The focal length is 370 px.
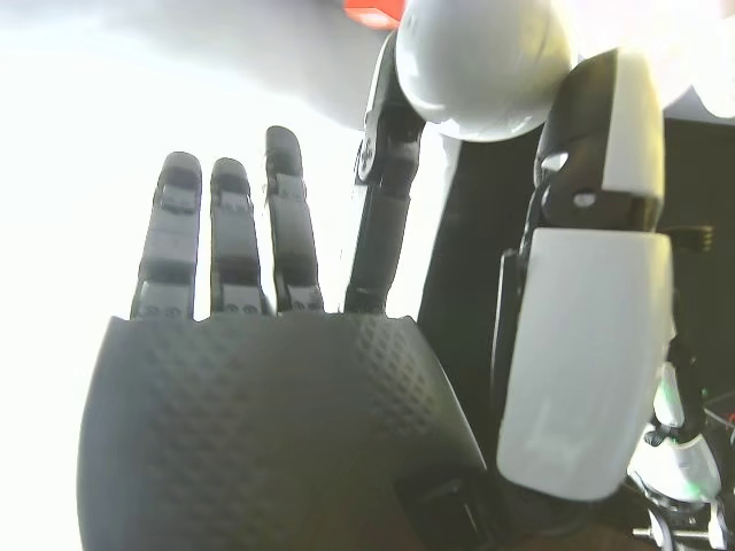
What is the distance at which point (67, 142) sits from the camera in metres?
0.239

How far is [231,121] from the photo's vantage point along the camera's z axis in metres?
0.305

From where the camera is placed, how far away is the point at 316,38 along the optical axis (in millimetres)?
321

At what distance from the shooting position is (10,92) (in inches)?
8.33

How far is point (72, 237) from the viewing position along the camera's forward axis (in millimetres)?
263

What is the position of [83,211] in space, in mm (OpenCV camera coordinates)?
(-212, -63, 262)

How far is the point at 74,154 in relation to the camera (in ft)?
0.802

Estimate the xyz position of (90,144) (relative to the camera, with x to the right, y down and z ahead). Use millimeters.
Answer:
(-198, -108, 248)

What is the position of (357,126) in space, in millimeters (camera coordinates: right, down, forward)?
(-12, -179, 384)

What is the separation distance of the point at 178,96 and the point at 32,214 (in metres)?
0.133

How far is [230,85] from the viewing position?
0.293 metres

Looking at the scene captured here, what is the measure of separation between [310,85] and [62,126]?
20.1 centimetres

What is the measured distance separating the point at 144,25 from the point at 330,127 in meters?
0.173

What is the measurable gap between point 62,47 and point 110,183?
0.089 m

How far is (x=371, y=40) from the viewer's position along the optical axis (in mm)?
356

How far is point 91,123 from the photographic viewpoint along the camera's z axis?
24.3 cm

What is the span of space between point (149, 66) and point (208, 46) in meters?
0.047
